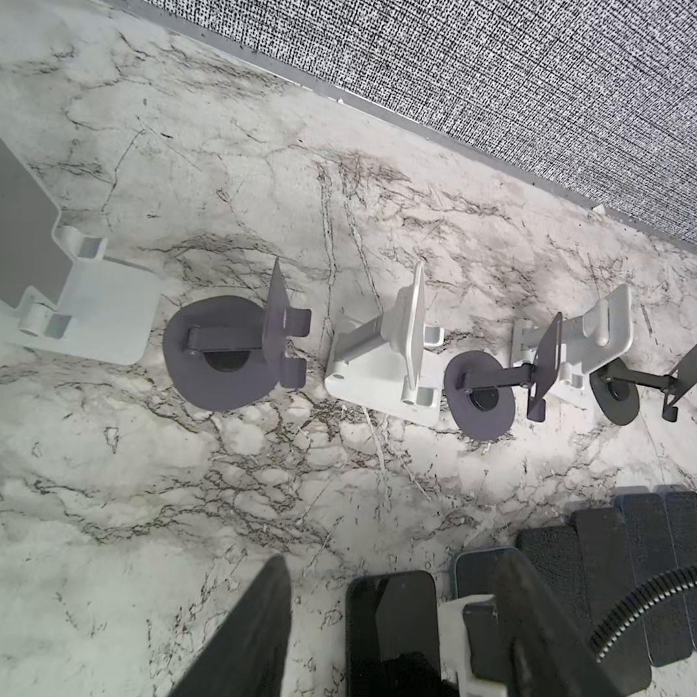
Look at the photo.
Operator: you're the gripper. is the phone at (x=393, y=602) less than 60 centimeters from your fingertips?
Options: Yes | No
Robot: Yes
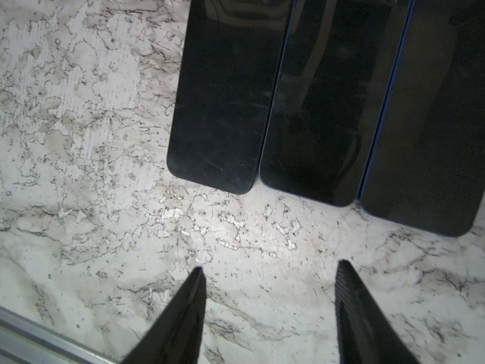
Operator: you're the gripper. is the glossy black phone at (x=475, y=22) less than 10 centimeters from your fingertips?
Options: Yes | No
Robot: No
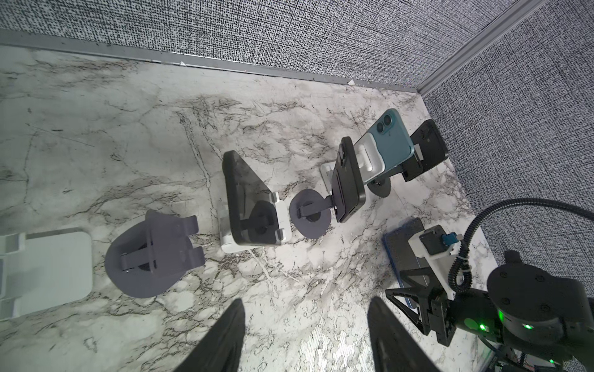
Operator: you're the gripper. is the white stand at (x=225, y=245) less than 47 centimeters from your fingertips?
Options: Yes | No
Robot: Yes
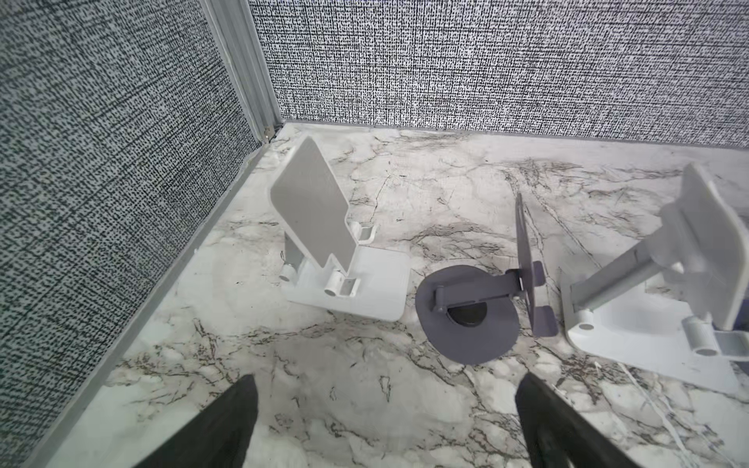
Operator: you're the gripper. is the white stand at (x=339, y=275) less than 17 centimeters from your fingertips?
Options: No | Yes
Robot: Yes
